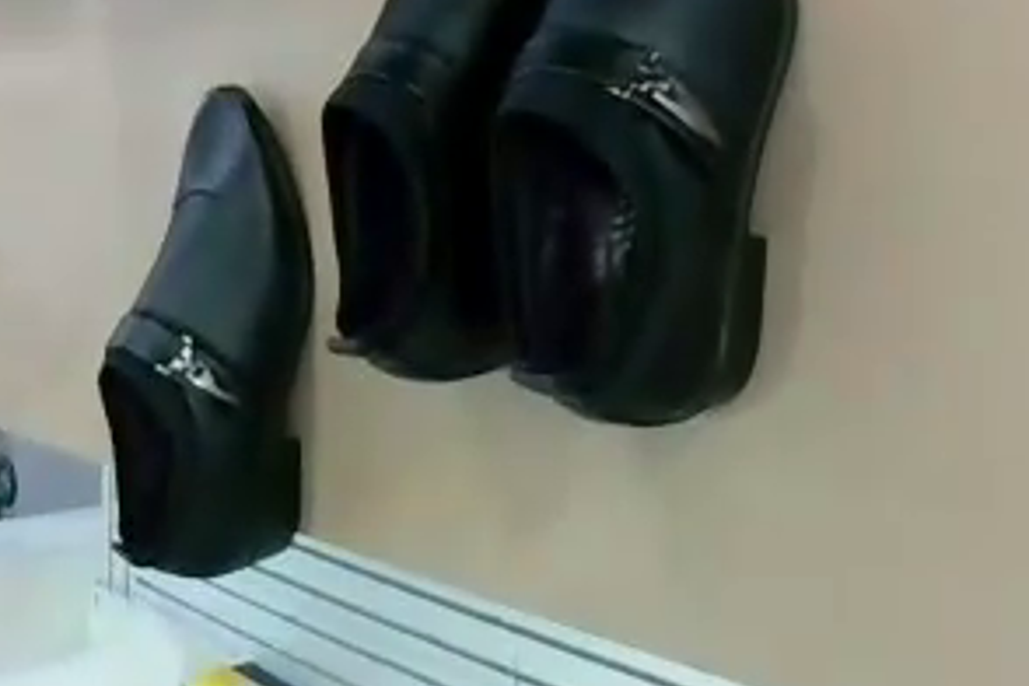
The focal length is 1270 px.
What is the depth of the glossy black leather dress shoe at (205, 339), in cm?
71.2
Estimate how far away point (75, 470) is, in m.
2.821
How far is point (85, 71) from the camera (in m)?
0.855
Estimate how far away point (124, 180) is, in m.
0.828
